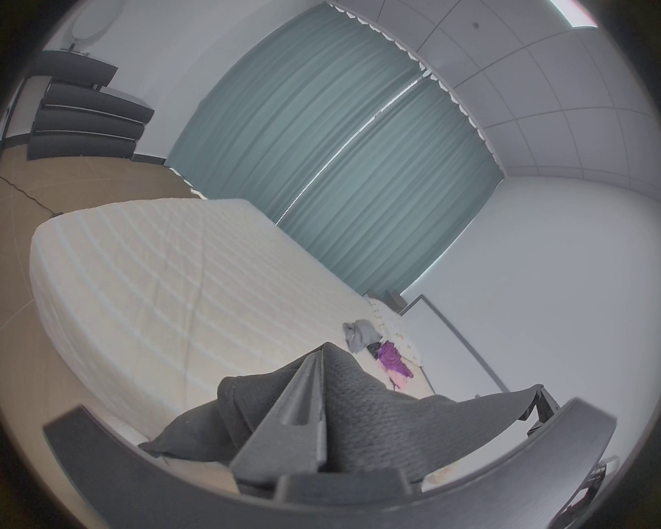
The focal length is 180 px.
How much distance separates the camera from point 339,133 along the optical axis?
1516 mm

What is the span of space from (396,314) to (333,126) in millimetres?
2026

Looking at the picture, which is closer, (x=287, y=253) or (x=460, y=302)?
(x=287, y=253)

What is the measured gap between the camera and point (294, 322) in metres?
0.683

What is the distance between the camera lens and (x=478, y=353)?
98.1 cm

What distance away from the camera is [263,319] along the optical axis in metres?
0.567

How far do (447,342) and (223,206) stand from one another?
6.386 feet

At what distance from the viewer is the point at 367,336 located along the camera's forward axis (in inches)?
34.37

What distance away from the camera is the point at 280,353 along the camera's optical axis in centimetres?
50.5

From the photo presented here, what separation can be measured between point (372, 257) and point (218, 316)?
175.6 centimetres

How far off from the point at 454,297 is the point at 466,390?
0.877 metres

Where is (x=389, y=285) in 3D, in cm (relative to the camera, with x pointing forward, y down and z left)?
(213.2, 25.7, -73.4)

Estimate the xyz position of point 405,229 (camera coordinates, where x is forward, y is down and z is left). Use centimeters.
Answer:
(189.1, -38.8, -84.4)

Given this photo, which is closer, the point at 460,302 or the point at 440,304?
the point at 460,302

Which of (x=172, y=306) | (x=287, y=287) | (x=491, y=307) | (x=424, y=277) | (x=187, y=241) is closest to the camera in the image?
(x=172, y=306)

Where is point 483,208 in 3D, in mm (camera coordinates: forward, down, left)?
(1797, -720, -1972)

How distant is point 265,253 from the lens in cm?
95.4

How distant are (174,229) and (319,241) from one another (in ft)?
4.799

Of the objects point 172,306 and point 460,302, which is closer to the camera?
point 172,306

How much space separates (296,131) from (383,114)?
907 millimetres

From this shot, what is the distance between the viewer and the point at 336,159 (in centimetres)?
160.9

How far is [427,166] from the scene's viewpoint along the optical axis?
164.8 centimetres

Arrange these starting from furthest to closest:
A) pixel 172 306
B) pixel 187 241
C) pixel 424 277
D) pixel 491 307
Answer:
pixel 424 277 > pixel 491 307 > pixel 187 241 > pixel 172 306
